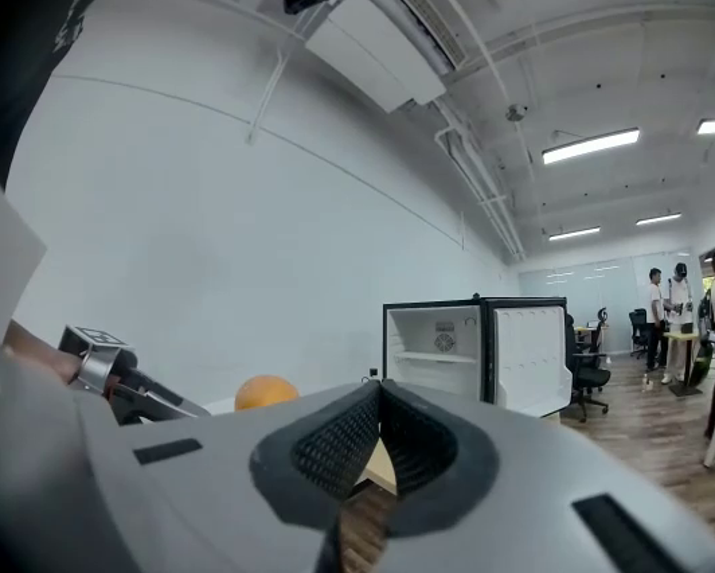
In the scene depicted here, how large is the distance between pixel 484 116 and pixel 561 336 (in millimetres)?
2669

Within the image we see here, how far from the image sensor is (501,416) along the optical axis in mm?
63

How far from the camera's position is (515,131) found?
67.57 inches

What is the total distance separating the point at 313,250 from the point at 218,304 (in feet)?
1.640

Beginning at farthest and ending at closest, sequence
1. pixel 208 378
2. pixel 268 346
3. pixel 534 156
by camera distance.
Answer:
pixel 534 156, pixel 268 346, pixel 208 378

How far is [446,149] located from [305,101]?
1.300 m

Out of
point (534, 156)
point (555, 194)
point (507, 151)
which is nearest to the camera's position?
point (534, 156)

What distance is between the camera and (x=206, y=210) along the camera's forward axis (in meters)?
0.705

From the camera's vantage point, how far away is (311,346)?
95.3cm

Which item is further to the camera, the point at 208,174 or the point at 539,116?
the point at 539,116

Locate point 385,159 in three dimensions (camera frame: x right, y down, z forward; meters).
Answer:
(0.205, -1.047, 1.485)

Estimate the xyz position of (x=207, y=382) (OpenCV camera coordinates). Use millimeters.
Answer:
(-572, 361, 655)

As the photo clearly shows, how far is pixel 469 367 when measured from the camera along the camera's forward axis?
728mm

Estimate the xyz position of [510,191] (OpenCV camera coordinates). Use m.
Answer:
(2.791, -1.770, 2.901)

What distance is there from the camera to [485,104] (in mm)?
1529

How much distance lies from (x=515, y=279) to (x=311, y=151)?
4.830 m

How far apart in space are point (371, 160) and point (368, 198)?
1.158 ft

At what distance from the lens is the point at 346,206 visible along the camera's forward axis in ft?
3.879

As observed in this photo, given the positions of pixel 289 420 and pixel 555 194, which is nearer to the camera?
pixel 289 420

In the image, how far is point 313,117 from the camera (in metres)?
1.059

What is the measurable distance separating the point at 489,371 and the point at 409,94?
1.802 meters

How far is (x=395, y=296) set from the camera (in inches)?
54.27

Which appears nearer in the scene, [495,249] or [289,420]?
[289,420]
